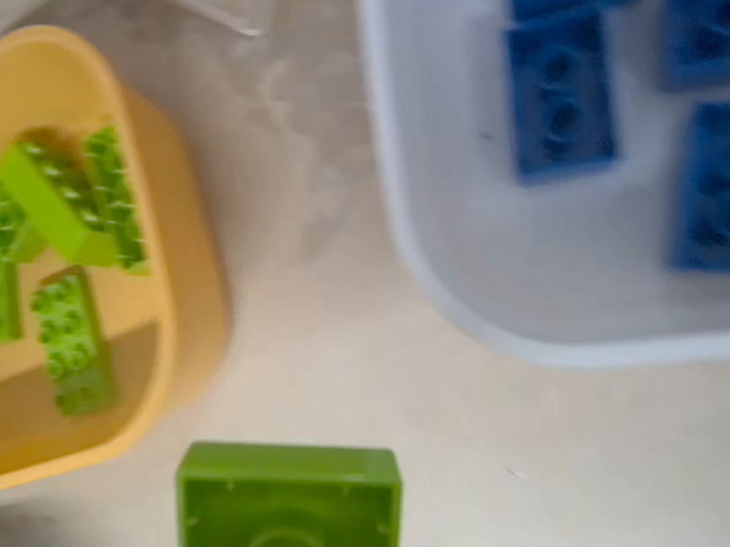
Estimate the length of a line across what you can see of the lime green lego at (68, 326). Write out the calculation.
Physical span: about 6.9 cm
Endpoints: (55, 275), (90, 411)
Apparent span = sqrt((90 - 55)^2 + (411 - 275)^2) = 140 px
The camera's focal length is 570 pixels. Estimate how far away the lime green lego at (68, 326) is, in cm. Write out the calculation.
Distance from the camera = focal length * physical span / apparent span = 570 * 6.9 / 140 = 28.1 cm
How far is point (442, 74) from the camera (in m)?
0.222
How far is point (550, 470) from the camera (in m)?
0.217
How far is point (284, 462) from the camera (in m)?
0.080
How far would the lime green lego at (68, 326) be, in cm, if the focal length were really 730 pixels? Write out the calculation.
Distance from the camera = focal length * physical span / apparent span = 730 * 6.9 / 140 = 36.0 cm
